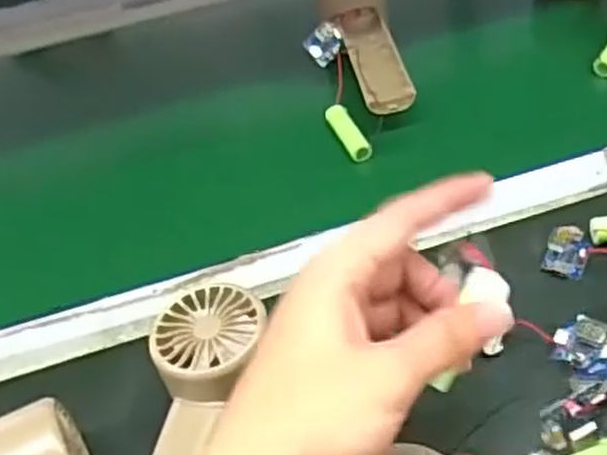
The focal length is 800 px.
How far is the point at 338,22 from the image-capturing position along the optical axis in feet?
1.969

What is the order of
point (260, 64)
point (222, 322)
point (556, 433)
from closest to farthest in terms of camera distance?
1. point (556, 433)
2. point (222, 322)
3. point (260, 64)

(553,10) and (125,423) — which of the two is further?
(553,10)

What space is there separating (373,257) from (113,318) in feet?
0.725

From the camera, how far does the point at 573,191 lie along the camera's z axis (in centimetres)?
47.1

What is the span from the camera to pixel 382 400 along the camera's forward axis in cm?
25.7

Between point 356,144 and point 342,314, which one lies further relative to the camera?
point 356,144

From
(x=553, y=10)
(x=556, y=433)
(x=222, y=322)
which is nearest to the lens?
(x=556, y=433)

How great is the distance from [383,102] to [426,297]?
0.235 metres

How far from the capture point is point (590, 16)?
658 mm

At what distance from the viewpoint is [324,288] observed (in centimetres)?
27.7

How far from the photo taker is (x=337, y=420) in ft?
0.820

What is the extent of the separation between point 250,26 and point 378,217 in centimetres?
98.3

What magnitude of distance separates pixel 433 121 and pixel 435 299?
3.054ft

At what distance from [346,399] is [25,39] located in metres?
0.610

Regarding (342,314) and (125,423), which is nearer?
(342,314)

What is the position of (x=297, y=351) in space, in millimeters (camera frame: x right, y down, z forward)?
(-2, 40, 262)

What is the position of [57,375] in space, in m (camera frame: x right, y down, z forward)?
(-0.132, 0.080, 0.450)

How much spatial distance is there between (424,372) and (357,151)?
0.915ft

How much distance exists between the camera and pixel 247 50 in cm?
125.5

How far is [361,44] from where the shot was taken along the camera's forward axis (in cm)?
57.8

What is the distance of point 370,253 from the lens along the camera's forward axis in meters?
0.292

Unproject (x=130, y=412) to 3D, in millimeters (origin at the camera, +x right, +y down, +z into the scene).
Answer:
(-87, 94, 419)
